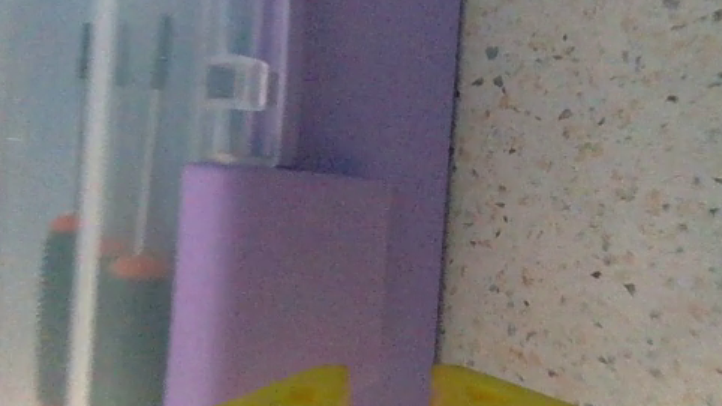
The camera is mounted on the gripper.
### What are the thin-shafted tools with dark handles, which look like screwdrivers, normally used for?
Tools like that are normally used for turning screws.

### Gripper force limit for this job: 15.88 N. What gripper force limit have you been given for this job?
15.88 N

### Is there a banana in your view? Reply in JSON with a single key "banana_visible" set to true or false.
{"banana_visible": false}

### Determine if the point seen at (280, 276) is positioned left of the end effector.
yes

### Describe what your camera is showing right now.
A purple object lies next to a clear plastic container with dark-handled, thin-shafted tools visible through it, on a pale speckled surface, with yellow gripper tips at the bottom edge.

